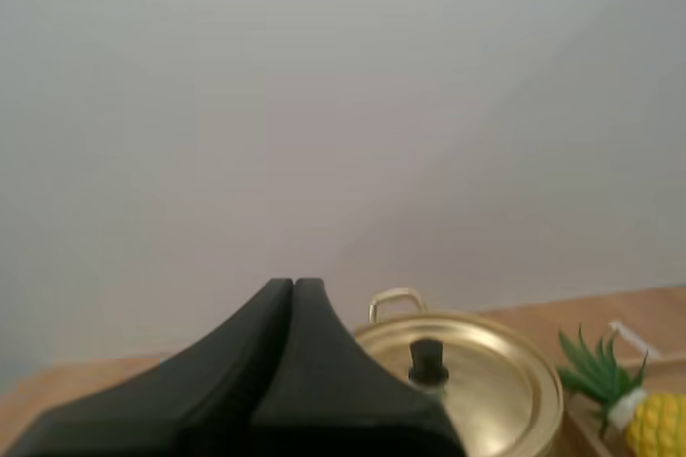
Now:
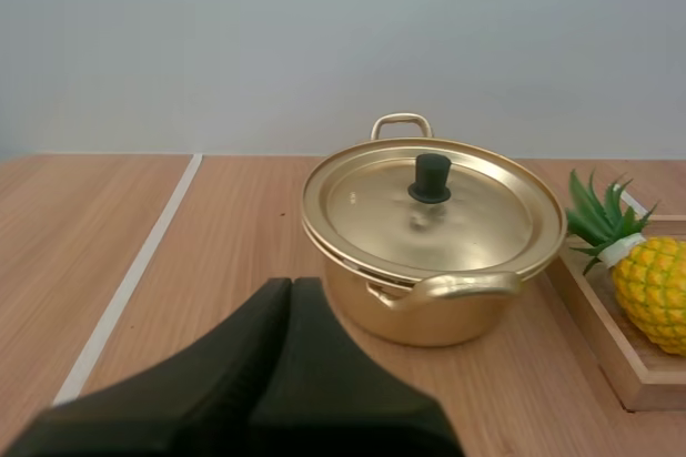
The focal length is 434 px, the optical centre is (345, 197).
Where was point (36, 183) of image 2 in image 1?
[53, 401]
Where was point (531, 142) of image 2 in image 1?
[524, 291]
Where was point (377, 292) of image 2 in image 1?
out of view
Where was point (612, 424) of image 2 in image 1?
out of view
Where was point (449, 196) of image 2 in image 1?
[447, 377]
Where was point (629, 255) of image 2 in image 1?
[635, 416]
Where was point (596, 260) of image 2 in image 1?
[606, 423]
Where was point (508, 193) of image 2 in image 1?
[505, 363]
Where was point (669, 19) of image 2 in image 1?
[612, 171]
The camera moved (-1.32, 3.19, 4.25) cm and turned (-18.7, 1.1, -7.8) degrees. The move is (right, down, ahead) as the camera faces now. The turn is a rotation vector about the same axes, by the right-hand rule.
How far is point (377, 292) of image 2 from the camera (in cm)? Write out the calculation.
Match in image 1: out of view, so can't triangulate
Depth by eye ≈ 24.5 cm
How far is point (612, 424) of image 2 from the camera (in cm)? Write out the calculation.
Match in image 1: out of view, so can't triangulate
Depth by eye ≈ 23.6 cm
